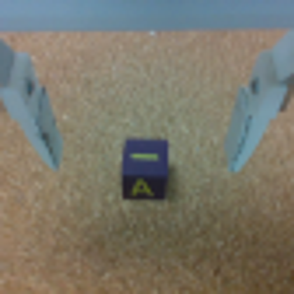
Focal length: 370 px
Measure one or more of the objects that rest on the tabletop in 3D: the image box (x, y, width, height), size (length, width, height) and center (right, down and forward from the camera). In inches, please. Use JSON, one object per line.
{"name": "purple cube", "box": [122, 140, 46, 60], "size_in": [1.3, 1.3, 1.4], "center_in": [-0.1, 0.8, 11.2]}

